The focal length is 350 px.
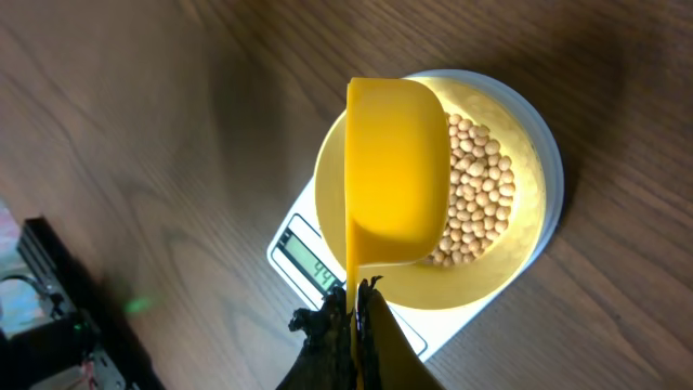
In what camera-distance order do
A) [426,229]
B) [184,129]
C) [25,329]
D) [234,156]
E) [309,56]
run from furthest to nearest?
[25,329] → [184,129] → [234,156] → [309,56] → [426,229]

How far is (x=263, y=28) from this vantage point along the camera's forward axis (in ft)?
1.02

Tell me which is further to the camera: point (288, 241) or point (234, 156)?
point (234, 156)

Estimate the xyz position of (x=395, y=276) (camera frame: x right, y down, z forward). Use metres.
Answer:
(0.030, 0.049, 0.204)

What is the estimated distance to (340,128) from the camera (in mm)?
197

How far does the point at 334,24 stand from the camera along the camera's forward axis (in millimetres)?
281

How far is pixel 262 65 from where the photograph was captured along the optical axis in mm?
315

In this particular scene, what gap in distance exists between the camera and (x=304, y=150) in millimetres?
302

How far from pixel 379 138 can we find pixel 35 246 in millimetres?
604

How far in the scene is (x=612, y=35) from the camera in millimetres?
202

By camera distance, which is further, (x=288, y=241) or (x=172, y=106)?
(x=172, y=106)

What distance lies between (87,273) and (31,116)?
0.815ft

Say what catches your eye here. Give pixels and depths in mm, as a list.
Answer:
- bowl (476,284): 179 mm
- bright yellow scoop (395,163): 98 mm

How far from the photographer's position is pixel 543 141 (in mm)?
191

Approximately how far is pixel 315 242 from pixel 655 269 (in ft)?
0.71

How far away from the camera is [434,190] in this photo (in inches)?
3.93

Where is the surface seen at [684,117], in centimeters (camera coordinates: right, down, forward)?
(18.7, -4.1, 19.1)

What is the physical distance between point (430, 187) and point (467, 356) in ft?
0.68
